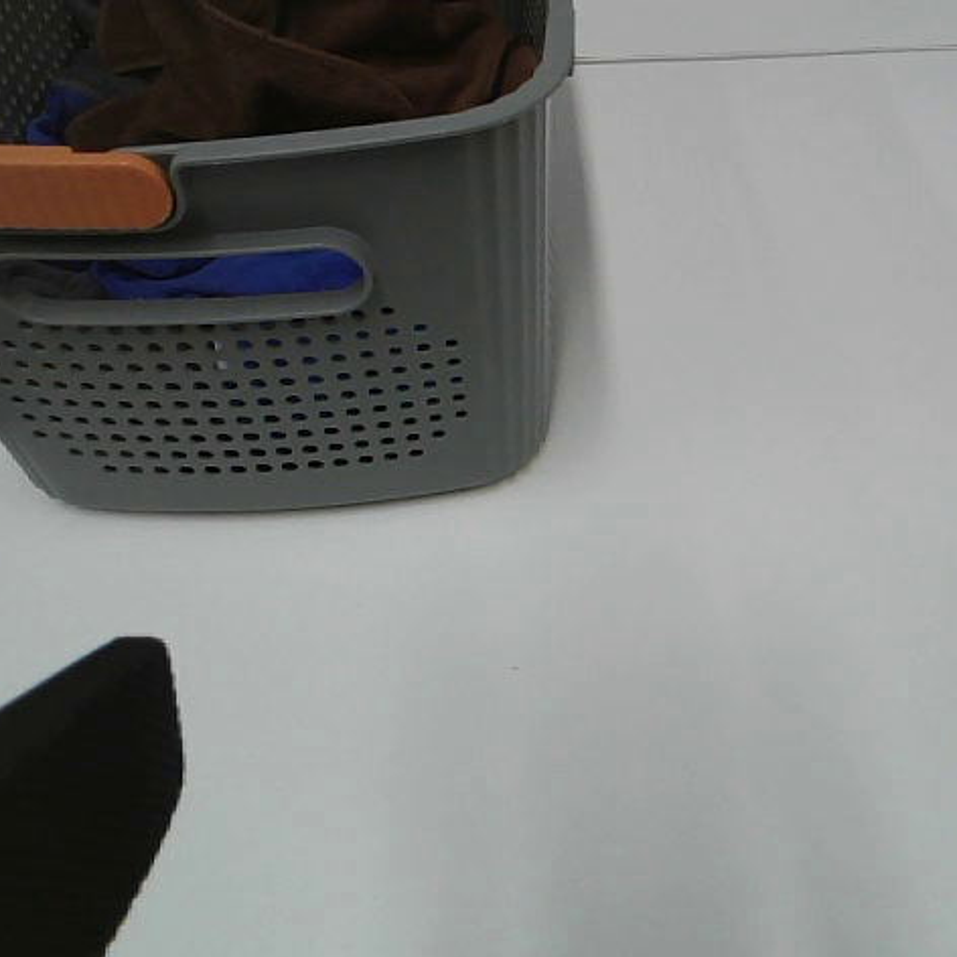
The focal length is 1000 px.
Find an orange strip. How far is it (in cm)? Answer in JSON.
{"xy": [47, 187], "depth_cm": 28.5}
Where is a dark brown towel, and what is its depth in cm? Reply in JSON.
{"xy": [311, 61], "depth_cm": 42.9}
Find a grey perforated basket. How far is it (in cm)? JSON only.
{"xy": [280, 406], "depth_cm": 37.8}
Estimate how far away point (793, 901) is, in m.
0.335
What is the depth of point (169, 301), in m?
0.334
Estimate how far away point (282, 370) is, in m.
0.363
